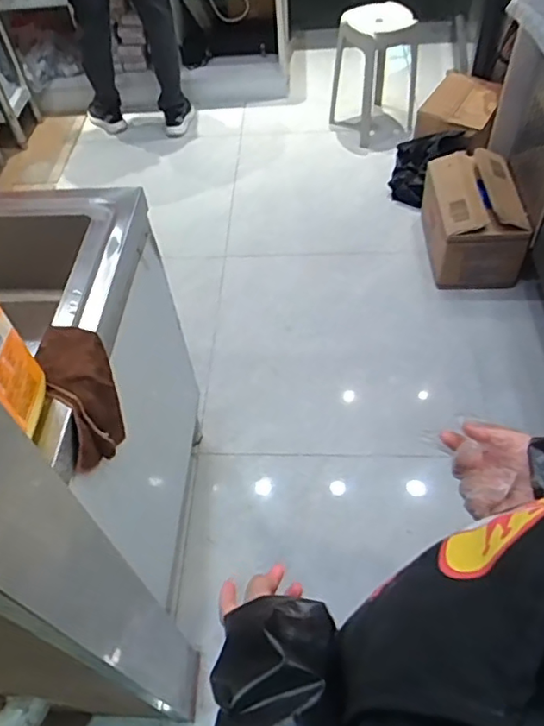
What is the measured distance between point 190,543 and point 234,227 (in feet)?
3.843

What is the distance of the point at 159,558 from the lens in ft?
4.552

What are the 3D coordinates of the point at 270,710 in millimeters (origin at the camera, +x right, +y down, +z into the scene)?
(-1, 238, 393)

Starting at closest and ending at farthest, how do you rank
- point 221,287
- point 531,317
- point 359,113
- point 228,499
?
point 228,499
point 531,317
point 221,287
point 359,113

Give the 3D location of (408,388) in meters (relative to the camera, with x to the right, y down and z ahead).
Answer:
(0.405, 0.074, 1.702)

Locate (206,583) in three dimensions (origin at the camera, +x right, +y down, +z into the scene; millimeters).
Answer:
(-157, 528, 1369)

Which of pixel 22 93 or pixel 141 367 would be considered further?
pixel 22 93

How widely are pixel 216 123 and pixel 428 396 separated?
157.4 cm

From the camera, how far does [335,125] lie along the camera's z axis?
239.2 cm

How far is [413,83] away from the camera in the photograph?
2523 mm

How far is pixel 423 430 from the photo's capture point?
5.129 ft

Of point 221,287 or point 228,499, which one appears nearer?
point 228,499

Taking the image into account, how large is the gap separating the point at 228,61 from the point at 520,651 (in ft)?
9.239

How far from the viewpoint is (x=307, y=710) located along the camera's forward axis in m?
0.391

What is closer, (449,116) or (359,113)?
(449,116)

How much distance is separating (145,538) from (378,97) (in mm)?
1995

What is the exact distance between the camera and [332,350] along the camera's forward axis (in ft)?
5.810

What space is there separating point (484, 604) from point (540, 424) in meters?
1.446

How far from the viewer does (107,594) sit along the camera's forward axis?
690 millimetres

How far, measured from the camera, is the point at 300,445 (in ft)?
5.066

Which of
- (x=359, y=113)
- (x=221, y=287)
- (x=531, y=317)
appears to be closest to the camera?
(x=531, y=317)

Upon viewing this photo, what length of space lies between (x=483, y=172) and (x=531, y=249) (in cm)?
31.2

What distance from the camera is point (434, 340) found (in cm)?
174.4
